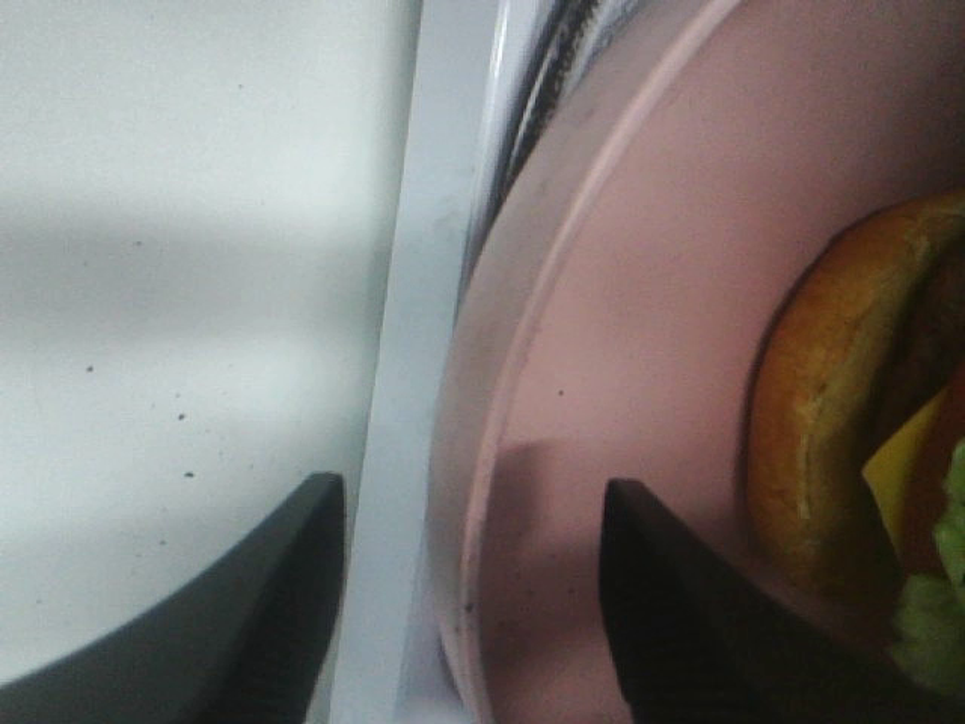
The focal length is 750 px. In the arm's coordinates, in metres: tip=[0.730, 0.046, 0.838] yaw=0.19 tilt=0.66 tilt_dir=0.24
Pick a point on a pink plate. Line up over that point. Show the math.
Pink plate: pixel (635, 300)
Where the gripper would land: (290, 392)
Gap right in the image ≈ 0.049 m
Gap up in the image ≈ 0.026 m
Image right, in the arm's axes = (cos(yaw), sin(yaw)) = (cos(0.19), sin(0.19)) = (0.982, 0.189)
Image up, in the arm's axes = (-sin(yaw), cos(yaw)) = (-0.189, 0.982)
Move = gap right * image right + gap up * image up = 0.049 * (0.982, 0.189) + 0.026 * (-0.189, 0.982) = (0.043, 0.035) m
Goal = tip + move = (0.730, 0.046) + (0.043, 0.035) = (0.773, 0.081) m
Distance to move = sqrt(0.043^2 + 0.035^2) = 0.055 m
Already lined up (within 0.02 m)? 0.055 >= 0.02, so no
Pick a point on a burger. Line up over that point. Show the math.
Burger: pixel (831, 406)
Where the gripper would land: (290, 392)
Gap right in the image ≈ 0.082 m
Gap up in the image ≈ 0.004 m
Image right, in the arm's axes = (cos(yaw), sin(yaw)) = (cos(0.19), sin(0.19)) = (0.982, 0.189)
Image up, in the arm's axes = (-sin(yaw), cos(yaw)) = (-0.189, 0.982)
Move = gap right * image right + gap up * image up = 0.082 * (0.982, 0.189) + 0.004 * (-0.189, 0.982) = (0.080, 0.019) m
Goal = tip + move = (0.730, 0.046) + (0.080, 0.019) = (0.810, 0.065) m
Distance to move = sqrt(0.080^2 + 0.019^2) = 0.082 m
Already lined up (within 0.02 m)? 0.082 >= 0.02, so no
